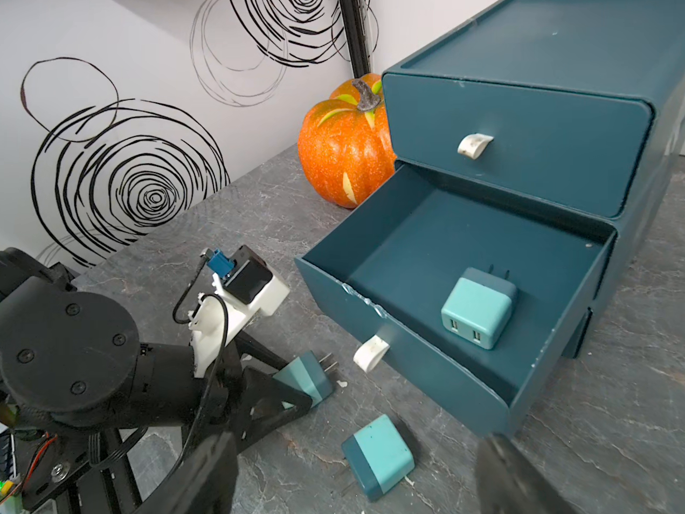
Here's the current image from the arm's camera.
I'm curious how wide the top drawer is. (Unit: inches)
roughly 2.7 in
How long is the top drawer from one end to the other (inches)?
roughly 7.1 in
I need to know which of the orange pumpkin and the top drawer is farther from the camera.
the orange pumpkin
